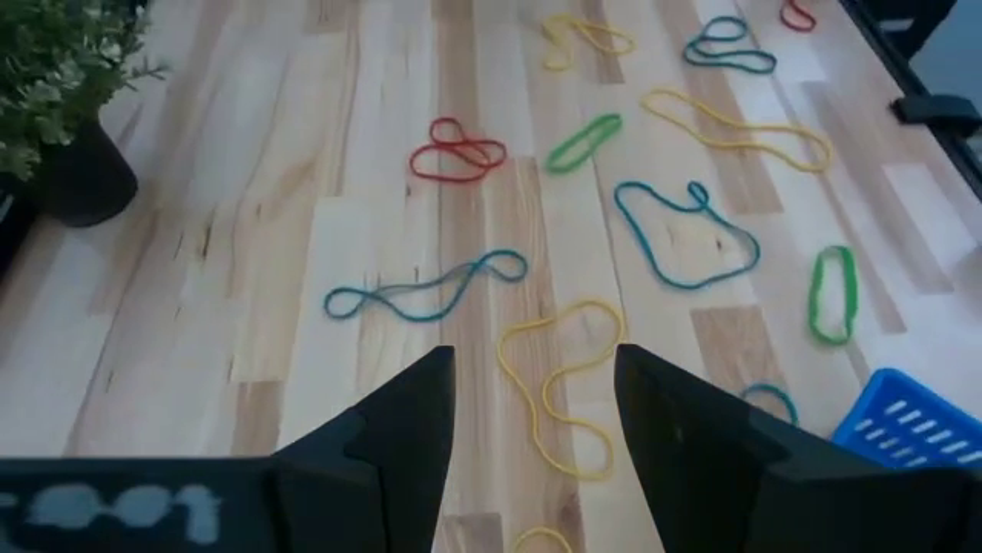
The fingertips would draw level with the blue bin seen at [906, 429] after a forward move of 12 cm.
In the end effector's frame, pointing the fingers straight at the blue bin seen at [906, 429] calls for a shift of 20 cm to the right and 10 cm down.
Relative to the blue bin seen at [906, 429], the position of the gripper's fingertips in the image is higher.
